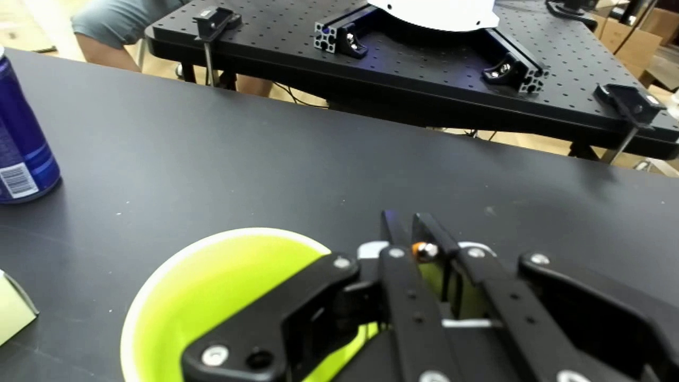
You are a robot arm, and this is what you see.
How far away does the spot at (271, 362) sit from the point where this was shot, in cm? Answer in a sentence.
The estimated depth of the spot at (271, 362) from the camera is 8.6 cm.
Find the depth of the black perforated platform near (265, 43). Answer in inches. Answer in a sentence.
The camera is separated from the black perforated platform near (265, 43) by 19.1 in.
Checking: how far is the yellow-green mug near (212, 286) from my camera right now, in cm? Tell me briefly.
The depth of the yellow-green mug near (212, 286) is 17.3 cm.
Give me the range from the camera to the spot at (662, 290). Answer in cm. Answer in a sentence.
The spot at (662, 290) has a depth from the camera of 30.3 cm.
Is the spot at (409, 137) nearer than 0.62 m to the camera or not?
Yep
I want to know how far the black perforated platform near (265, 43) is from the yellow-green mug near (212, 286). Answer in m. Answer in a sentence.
Between the black perforated platform near (265, 43) and the yellow-green mug near (212, 286), the distance is 0.388 m.
